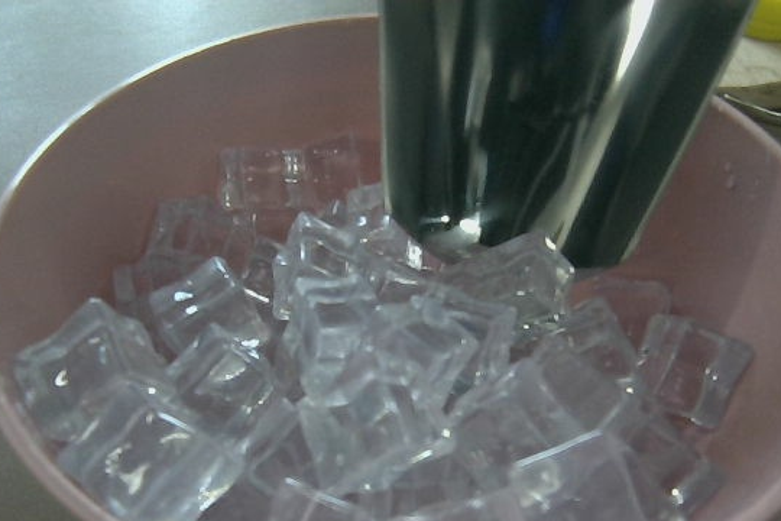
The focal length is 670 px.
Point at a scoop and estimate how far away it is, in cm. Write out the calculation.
Pixel: (537, 115)
Opposite edges: (383, 133), (689, 133)
Span in pixels = 689 − 383 = 306 px
Physical span ≈ 7.9 cm
Depth = focal length × physical span ÷ span in pixels = 670 × 7.9 ÷ 306 = 17.3 cm
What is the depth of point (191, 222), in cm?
21.7
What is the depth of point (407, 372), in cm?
16.5
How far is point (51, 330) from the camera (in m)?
0.170
